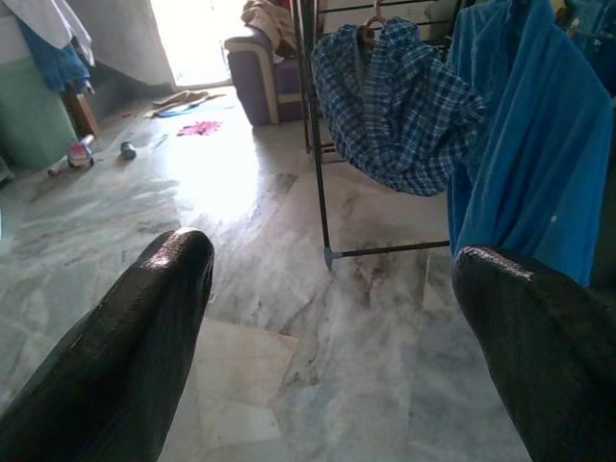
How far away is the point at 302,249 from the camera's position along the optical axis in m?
1.322

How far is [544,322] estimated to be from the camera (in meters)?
0.068

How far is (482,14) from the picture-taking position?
2.054 ft

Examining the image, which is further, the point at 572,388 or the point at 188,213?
the point at 188,213

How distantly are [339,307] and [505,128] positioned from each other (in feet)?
2.132

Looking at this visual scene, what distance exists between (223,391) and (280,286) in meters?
0.357

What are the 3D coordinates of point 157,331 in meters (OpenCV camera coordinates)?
(-0.026, 0.017, 0.067)

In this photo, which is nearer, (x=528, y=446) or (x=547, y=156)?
(x=528, y=446)

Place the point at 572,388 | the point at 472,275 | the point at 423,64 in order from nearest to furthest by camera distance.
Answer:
the point at 572,388 < the point at 472,275 < the point at 423,64

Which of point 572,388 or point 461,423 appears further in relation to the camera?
point 461,423

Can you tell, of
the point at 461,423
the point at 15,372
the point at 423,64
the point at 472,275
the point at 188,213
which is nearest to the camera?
the point at 472,275

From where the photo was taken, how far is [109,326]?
6.1cm

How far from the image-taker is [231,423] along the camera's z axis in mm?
869

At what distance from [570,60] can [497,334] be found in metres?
0.649

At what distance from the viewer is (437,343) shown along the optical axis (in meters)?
0.989

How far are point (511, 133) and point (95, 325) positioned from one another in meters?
0.708

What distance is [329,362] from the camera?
971 millimetres

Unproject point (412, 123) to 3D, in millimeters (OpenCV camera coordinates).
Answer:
(146, -159, 573)

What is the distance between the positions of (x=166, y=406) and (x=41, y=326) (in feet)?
4.415

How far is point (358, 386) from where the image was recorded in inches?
35.99

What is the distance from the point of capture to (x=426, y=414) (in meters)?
0.851

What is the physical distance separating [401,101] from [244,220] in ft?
3.283

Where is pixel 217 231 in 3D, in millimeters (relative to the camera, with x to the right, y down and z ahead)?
(-353, -2, 1446)
